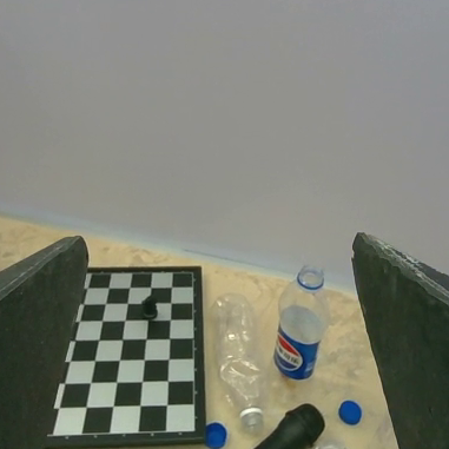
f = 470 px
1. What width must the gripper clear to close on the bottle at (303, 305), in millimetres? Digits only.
57
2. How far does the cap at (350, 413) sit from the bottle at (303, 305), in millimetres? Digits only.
199
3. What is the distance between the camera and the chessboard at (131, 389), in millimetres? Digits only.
634
